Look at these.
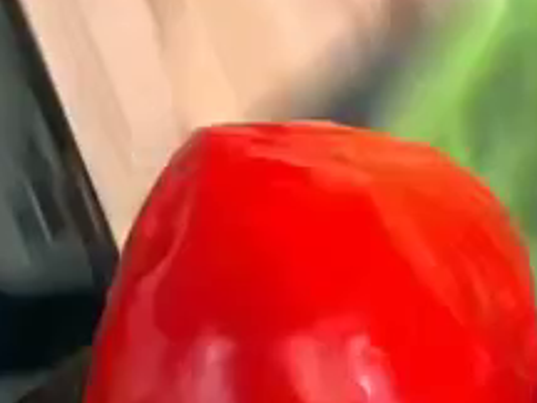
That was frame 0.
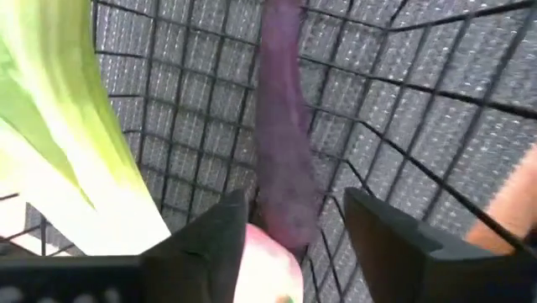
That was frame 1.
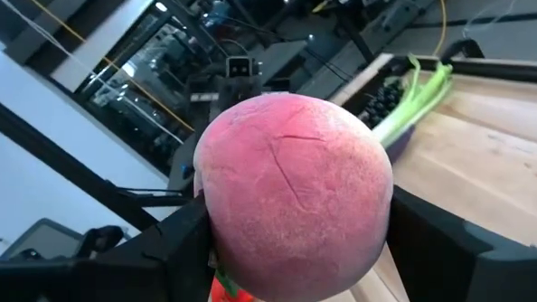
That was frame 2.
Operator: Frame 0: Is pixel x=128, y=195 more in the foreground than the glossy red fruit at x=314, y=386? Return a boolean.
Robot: false
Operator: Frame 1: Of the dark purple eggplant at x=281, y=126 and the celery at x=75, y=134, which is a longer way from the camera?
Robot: the dark purple eggplant
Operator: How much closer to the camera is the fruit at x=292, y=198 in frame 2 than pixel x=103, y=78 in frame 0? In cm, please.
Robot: 47 cm
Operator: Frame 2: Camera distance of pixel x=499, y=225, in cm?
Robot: 33 cm
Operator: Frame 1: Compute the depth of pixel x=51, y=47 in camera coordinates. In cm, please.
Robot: 8 cm
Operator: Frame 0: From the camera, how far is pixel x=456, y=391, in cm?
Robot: 7 cm
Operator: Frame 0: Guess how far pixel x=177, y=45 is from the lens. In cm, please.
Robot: 51 cm
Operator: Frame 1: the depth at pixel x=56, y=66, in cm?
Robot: 8 cm
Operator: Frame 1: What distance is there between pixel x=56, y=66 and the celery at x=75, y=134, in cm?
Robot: 3 cm
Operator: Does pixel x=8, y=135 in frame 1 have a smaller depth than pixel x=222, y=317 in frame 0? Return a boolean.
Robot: false
